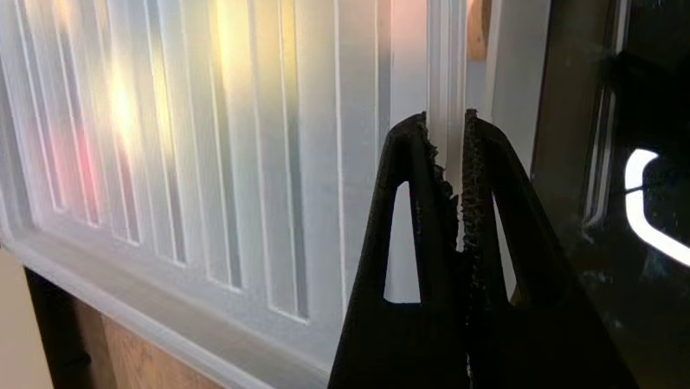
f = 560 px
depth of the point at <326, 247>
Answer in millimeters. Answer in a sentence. The z-distance from the camera to the point at <326, 247> is 203 millimeters.
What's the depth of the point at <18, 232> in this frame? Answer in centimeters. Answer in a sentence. The depth of the point at <18, 232> is 31.9 centimeters.
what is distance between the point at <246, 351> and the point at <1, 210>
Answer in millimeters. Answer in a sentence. Between the point at <246, 351> and the point at <1, 210>, the distance is 178 millimeters.
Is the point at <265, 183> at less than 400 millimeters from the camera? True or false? True
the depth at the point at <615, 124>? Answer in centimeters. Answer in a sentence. Measured from the camera, the point at <615, 124> is 19.2 centimeters away.
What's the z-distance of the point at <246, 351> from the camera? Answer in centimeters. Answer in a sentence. The depth of the point at <246, 351> is 22.9 centimeters.
